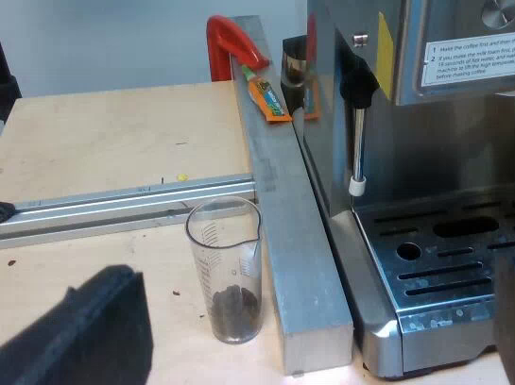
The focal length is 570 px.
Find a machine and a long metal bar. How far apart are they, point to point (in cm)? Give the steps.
Machine: pixel (454, 144), depth ≈ 47.1 cm
Long metal bar: pixel (139, 208), depth ≈ 53.2 cm
Difference across the image ≈ 28.2 cm
Depth difference = 53.2 - 47.1 = 6.1 cm
Straight-line distance = √(difference across the image² + depth difference²) = √(28.2² + 6.1²) = 28.9 cm
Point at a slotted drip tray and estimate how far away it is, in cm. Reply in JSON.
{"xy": [436, 247], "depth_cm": 45.1}
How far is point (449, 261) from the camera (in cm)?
43.9
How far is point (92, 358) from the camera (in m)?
0.094
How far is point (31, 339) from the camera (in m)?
0.088
